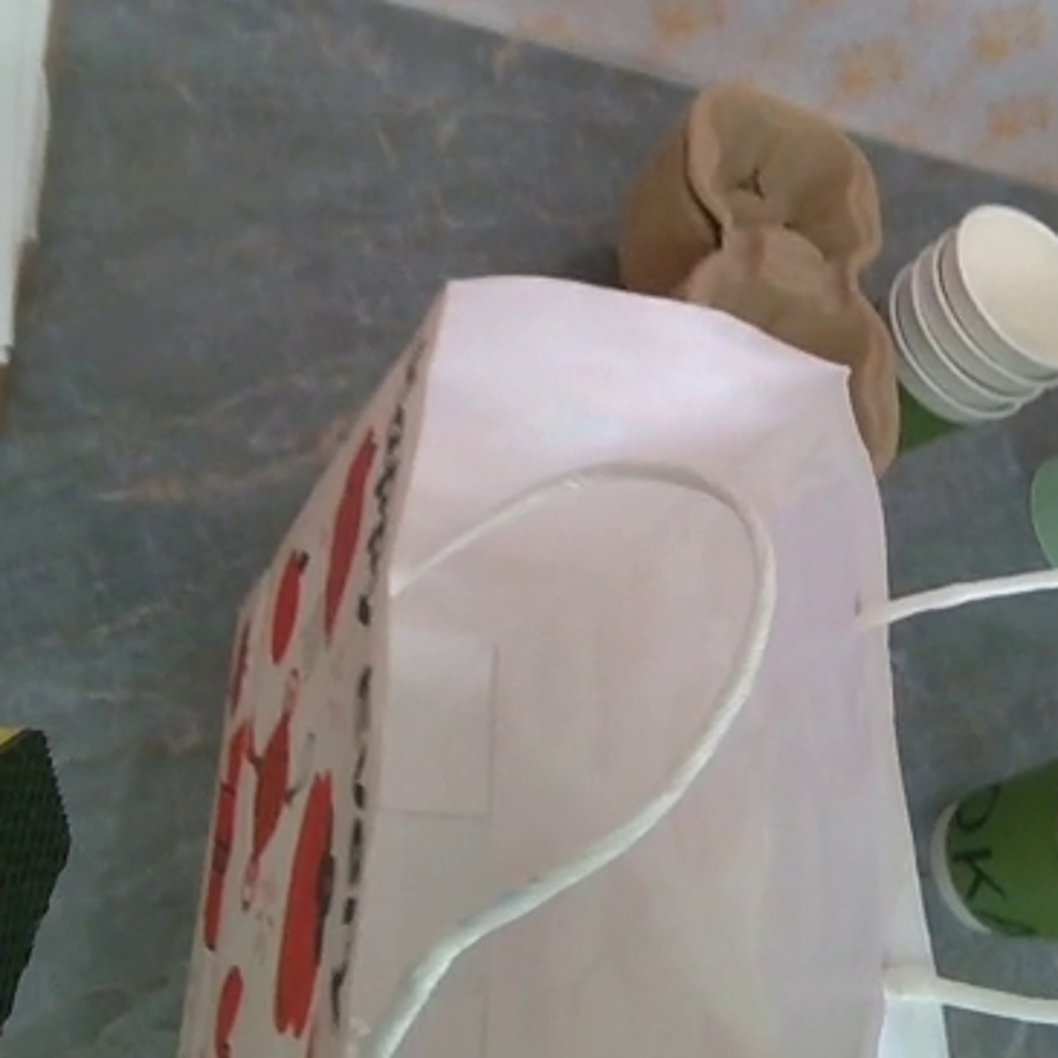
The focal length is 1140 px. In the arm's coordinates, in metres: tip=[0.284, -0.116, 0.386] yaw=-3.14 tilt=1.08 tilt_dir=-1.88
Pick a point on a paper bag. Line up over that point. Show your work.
Paper bag: at (450, 717)
Where the gripper would land: (79, 981)
Error right in the image ≈ 0.121 m
Error up in the image ≈ 0.100 m
Image right, in the arm's axes = (cos(yaw), sin(yaw)) = (cos(-3.14), sin(-3.14)) = (-1.000, -0.002)
Image up, in the arm's axes = (-sin(yaw), cos(yaw)) = (0.002, -1.000)
Move = error right · image right + error up · image up = 0.121 · (-1.000, -0.002) + 0.100 · (0.002, -1.000) = (-0.121, -0.100) m
Target = tip + move = (0.284, -0.116) + (-0.121, -0.100) = (0.163, -0.216) m
Distance to move = √((-0.121)² + (-0.100)²) = 0.157 m
Already lined up (within 0.02 m)? 0.157 ≥ 0.02, so no
